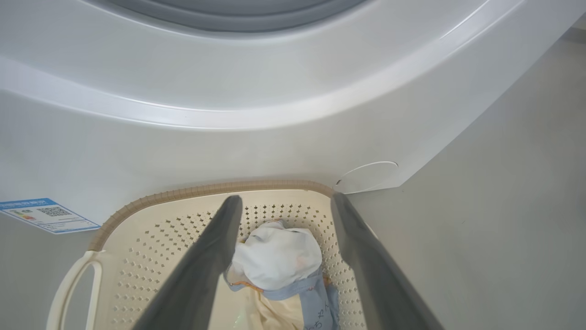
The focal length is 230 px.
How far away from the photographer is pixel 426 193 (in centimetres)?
47.8

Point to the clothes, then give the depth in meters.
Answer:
(274, 256), 0.294 meters

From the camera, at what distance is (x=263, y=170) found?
0.940 feet

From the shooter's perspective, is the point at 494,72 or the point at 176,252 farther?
the point at 176,252

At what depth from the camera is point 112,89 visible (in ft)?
0.55

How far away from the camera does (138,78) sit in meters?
0.17

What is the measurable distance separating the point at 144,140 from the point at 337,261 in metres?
0.26

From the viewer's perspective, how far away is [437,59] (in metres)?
0.20

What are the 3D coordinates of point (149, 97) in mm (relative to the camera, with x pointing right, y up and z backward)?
(-117, 51, -182)

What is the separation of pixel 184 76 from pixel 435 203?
0.51 metres

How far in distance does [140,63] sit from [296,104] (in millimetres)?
131

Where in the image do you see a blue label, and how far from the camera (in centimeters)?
(46, 214), 26.1 centimeters

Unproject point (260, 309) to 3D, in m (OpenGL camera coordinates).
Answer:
(-0.041, -0.192, -0.284)

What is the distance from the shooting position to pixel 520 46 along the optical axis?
197 mm

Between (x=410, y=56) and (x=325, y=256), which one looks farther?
(x=325, y=256)

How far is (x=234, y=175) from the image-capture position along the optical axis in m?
0.28

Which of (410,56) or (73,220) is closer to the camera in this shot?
(410,56)

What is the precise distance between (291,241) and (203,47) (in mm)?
253

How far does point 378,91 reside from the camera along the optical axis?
8.55 inches
